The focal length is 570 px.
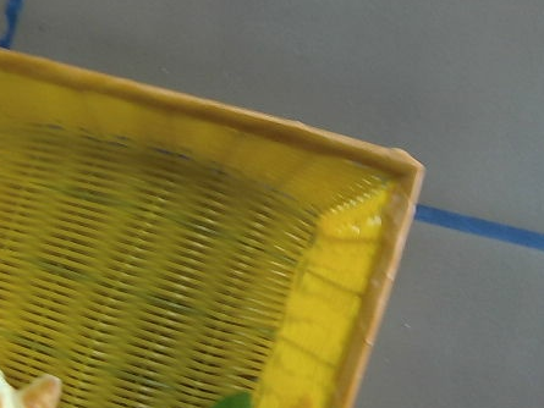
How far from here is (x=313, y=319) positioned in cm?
31.8

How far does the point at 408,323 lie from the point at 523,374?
0.249 feet

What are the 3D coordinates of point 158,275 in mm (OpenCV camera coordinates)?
(-68, 43, 338)

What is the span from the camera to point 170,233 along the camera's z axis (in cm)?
33.8

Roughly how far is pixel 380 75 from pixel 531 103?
94mm

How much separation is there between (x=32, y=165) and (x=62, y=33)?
0.086 metres

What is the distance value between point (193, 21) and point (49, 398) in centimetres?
24.0

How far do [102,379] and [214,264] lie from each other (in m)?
0.096

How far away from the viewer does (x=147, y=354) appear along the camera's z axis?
1.111 ft

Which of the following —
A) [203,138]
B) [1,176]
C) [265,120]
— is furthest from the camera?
[1,176]

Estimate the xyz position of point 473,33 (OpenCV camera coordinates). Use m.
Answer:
(0.125, -0.106, 0.353)

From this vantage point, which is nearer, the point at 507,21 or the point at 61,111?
the point at 61,111

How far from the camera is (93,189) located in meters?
0.337

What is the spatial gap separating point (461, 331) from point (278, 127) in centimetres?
17.6

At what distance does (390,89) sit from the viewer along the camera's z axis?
0.352m

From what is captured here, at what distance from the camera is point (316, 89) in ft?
1.152

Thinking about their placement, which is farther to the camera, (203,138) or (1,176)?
(1,176)

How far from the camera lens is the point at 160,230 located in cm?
33.7

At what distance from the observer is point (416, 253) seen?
0.352 metres

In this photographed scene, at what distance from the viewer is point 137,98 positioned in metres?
0.280

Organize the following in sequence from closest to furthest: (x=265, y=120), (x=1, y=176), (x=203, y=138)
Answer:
1. (x=265, y=120)
2. (x=203, y=138)
3. (x=1, y=176)

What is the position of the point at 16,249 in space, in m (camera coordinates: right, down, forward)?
(-0.154, 0.028, 0.336)

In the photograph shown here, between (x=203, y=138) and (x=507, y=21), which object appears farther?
(x=507, y=21)
